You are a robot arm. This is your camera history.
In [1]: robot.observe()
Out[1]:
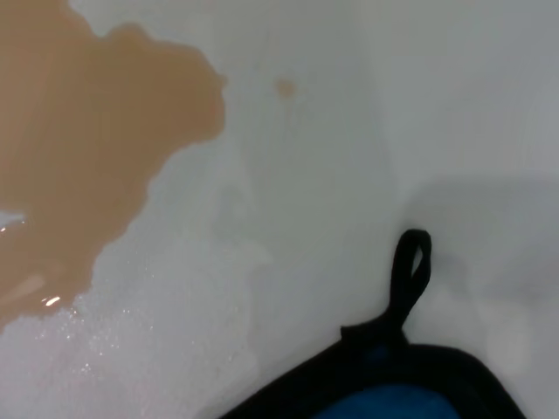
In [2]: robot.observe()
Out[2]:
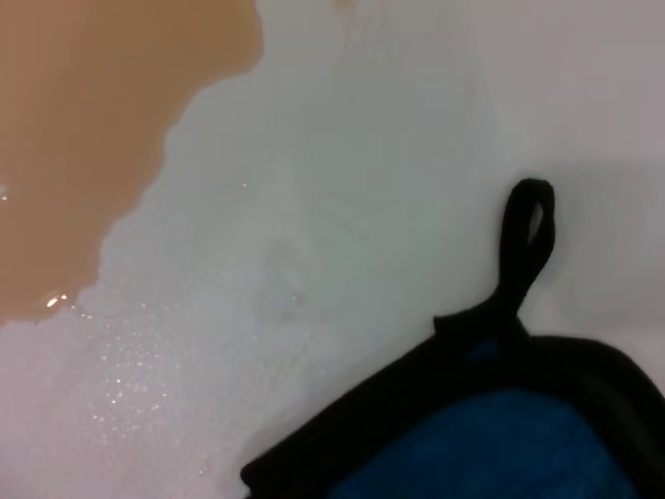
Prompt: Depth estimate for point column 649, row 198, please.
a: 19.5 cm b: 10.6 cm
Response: a

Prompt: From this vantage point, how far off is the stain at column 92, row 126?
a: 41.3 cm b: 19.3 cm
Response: b

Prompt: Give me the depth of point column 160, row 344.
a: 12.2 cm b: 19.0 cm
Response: b

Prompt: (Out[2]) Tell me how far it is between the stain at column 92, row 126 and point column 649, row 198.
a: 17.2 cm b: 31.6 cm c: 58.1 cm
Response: a

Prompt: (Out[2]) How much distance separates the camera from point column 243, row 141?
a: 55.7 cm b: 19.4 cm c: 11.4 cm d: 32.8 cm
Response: b

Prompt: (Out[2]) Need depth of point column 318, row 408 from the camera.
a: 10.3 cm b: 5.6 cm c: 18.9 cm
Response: c

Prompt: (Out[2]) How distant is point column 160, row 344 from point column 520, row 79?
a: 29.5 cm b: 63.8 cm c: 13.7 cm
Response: c

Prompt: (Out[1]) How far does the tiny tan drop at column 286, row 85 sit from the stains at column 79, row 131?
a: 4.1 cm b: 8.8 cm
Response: b

